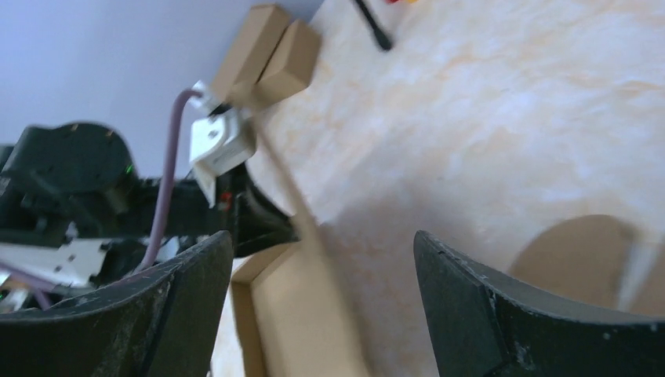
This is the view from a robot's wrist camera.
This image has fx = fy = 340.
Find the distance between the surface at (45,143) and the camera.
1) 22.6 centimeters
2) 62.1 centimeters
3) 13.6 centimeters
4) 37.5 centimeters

1

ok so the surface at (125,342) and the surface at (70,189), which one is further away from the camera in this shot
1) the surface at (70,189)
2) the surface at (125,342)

1

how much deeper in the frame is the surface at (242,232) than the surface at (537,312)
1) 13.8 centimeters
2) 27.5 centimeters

2

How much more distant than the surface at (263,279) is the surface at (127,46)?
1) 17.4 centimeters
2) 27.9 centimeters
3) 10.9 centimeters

1

